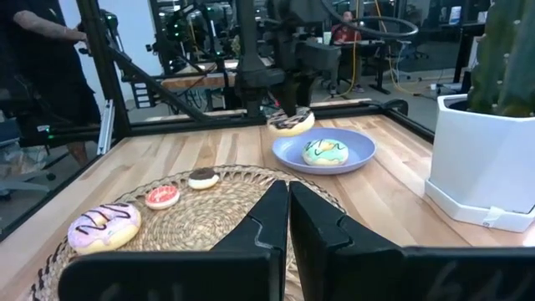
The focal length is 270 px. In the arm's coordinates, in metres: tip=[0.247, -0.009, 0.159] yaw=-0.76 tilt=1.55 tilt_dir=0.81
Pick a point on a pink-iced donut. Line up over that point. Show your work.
Pink-iced donut: pixel (106, 226)
Spot straight below the gripper: below the image
Offset right in the image ~ -0.220 m
Offset up in the image ~ 0.175 m
Image right, in the arm's axes = (cos(yaw), sin(yaw)) = (cos(-0.76), sin(-0.76)) = (0.725, -0.689)
Image up, in the arm's axes = (-sin(yaw), cos(yaw)) = (0.689, 0.725)
Move = offset right * image right + offset up * image up = -0.220 * (0.725, -0.689) + 0.175 * (0.689, 0.725) = (-0.039, 0.278) m
New position = tip + move = (0.247, -0.009) + (-0.039, 0.278) = (0.208, 0.269) m
Length of the move = sqrt((-0.039)**2 + 0.278**2) = 0.281 m
Lined up already (within 0.02 m)? 0.281 >= 0.02, so no
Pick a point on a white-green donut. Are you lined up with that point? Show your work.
White-green donut: pixel (326, 153)
Spot straight below the gripper: below the image
Offset right in the image ~ 0.080 m
Offset up in the image ~ 0.350 m
Image right, in the arm's axes = (cos(yaw), sin(yaw)) = (cos(-0.76), sin(-0.76)) = (0.725, -0.689)
Image up, in the arm's axes = (-sin(yaw), cos(yaw)) = (0.689, 0.725)
Move = offset right * image right + offset up * image up = 0.080 * (0.725, -0.689) + 0.350 * (0.689, 0.725) = (0.299, 0.199) m
New position = tip + move = (0.247, -0.009) + (0.299, 0.199) = (0.546, 0.190) m
Length of the move = sqrt(0.299**2 + 0.199**2) = 0.359 m
Lined up (within 0.02 m)? 0.359 >= 0.02, so no
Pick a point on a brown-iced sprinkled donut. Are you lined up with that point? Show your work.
Brown-iced sprinkled donut: pixel (285, 125)
Spot straight below the gripper: below the image
Offset right in the image ~ 0.013 m
Offset up in the image ~ 0.343 m
Image right, in the arm's axes = (cos(yaw), sin(yaw)) = (cos(-0.76), sin(-0.76)) = (0.725, -0.689)
Image up, in the arm's axes = (-sin(yaw), cos(yaw)) = (0.689, 0.725)
Move = offset right * image right + offset up * image up = 0.013 * (0.725, -0.689) + 0.343 * (0.689, 0.725) = (0.246, 0.240) m
New position = tip + move = (0.247, -0.009) + (0.246, 0.240) = (0.493, 0.231) m
Length of the move = sqrt(0.246**2 + 0.240**2) = 0.344 m
Lined up (within 0.02 m)? 0.344 >= 0.02, so no
